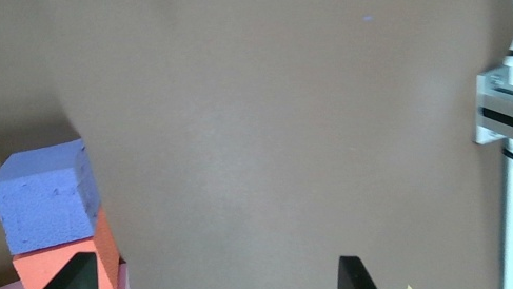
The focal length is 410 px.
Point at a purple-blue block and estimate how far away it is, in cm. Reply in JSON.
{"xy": [43, 192], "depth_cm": 28.8}
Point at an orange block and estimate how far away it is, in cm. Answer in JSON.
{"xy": [38, 266], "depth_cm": 30.4}
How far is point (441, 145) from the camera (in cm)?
43.9
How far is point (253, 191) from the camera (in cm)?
39.9
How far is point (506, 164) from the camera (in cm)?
47.2
